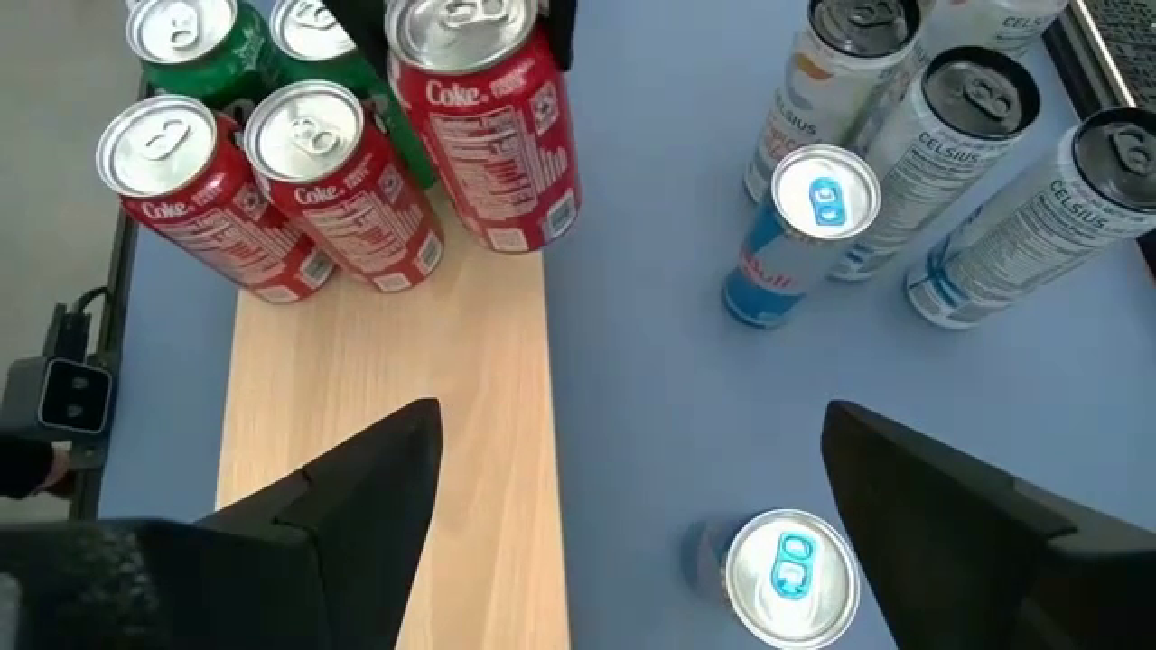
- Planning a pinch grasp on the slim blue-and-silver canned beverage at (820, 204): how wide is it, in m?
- I'd put it at 0.048 m.
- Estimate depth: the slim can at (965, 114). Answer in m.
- The depth is 0.268 m.
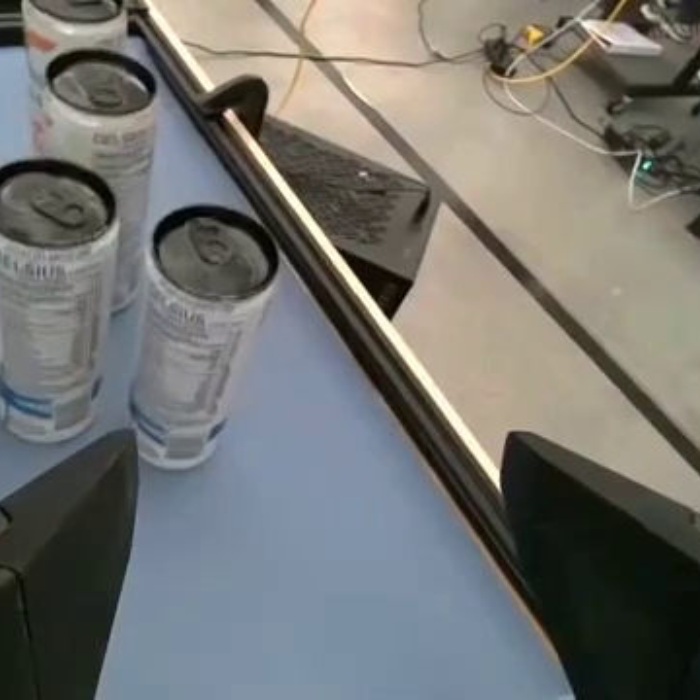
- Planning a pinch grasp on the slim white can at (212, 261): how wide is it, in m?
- I'd put it at 0.048 m.
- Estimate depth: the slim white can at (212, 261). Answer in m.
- The depth is 0.257 m.
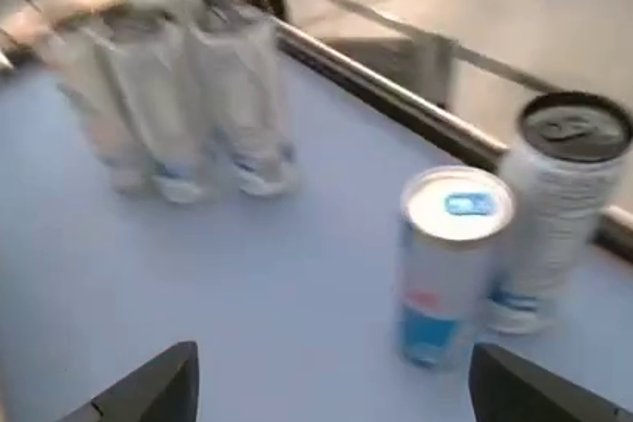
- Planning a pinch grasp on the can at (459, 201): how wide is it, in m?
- I'd put it at 0.049 m.
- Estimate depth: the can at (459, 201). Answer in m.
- The depth is 0.249 m.
